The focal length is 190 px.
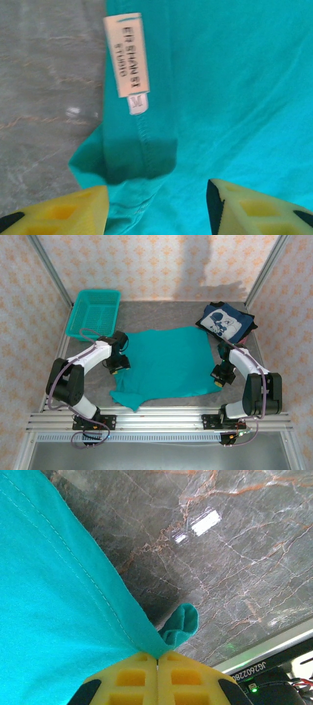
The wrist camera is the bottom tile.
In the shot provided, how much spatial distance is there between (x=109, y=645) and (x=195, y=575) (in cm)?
7.2

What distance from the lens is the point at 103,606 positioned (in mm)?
112

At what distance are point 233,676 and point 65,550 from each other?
19.0 centimetres

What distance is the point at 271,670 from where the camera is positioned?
0.182 m

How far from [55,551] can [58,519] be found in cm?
1.6

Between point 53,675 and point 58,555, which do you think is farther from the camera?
point 53,675

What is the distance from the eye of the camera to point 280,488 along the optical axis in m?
0.092

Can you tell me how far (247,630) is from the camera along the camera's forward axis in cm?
15.4

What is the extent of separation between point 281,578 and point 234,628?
0.051m

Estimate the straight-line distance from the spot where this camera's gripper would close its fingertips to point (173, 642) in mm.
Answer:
10

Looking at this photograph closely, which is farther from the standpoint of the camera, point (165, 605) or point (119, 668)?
point (165, 605)

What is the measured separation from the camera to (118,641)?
12.3cm

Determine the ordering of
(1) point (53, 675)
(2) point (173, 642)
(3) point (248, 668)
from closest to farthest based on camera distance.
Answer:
(2) point (173, 642) < (1) point (53, 675) < (3) point (248, 668)

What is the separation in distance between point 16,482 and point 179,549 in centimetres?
7.9

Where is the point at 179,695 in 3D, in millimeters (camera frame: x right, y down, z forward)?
(6, 33, 57)

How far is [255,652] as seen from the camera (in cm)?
17.5

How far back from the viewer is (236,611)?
0.456 feet

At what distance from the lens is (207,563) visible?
0.112 metres

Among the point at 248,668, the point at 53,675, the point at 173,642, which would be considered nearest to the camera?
the point at 173,642

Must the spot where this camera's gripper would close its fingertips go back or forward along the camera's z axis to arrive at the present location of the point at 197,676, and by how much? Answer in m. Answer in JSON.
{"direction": "back", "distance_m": 0.024}

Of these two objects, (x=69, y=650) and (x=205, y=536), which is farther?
(x=69, y=650)

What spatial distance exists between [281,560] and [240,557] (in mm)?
28

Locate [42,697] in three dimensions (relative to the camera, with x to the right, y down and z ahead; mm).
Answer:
(-99, 95, 162)

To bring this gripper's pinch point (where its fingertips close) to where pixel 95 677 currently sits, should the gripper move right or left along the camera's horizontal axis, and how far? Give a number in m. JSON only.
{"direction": "left", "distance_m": 0.022}

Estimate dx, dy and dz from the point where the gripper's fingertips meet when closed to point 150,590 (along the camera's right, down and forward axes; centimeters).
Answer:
(-0.5, -3.3, 2.5)

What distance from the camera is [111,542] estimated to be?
0.098 metres

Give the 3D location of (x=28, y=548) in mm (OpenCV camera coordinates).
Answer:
(-65, -18, 95)
